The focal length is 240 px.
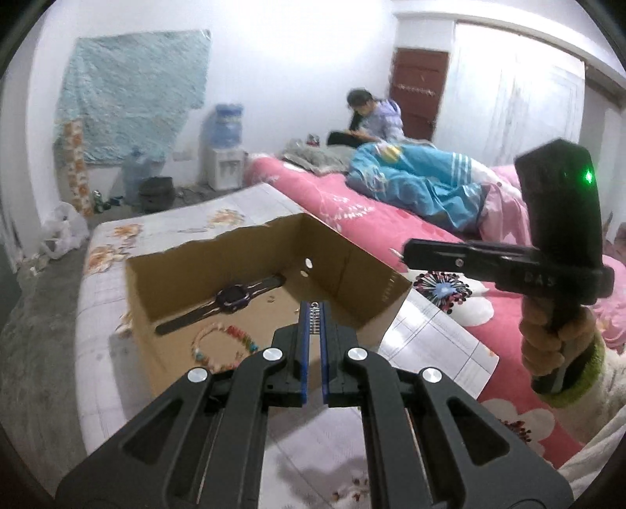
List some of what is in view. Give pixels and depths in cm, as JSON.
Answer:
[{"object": "printed sheet", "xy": [438, 345], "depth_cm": 32.2}, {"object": "open cardboard box", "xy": [344, 251], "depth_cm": 35.5}, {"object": "floral-covered table", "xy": [176, 231], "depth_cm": 50.2}, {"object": "pink flowered bed", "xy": [352, 212], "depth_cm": 63.0}, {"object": "dark wristwatch", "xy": [233, 298], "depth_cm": 34.4}, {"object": "seated person", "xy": [372, 118], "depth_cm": 168.5}]

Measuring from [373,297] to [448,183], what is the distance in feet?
2.09

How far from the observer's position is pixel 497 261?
4.13 inches

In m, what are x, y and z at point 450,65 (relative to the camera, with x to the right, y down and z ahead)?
(1.592, -2.153, 1.840)

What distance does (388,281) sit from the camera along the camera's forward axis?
0.30 m

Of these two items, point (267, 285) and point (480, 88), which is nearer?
point (267, 285)

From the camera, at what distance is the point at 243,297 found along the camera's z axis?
0.35 metres

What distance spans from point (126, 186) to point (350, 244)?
2.00 m

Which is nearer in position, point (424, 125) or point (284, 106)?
point (284, 106)

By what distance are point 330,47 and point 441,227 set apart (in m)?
2.42

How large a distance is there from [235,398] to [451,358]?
1.192ft

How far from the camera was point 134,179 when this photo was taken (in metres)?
1.47

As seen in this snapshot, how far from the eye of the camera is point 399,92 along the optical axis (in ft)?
8.35

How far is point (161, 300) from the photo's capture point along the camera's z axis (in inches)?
11.09

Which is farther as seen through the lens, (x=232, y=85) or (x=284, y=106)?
(x=284, y=106)

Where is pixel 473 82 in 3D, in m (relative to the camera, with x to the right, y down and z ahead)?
(1.745, -1.834, 1.725)

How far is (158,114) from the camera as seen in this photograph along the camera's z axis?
4.582 ft

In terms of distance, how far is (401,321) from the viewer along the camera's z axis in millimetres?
364
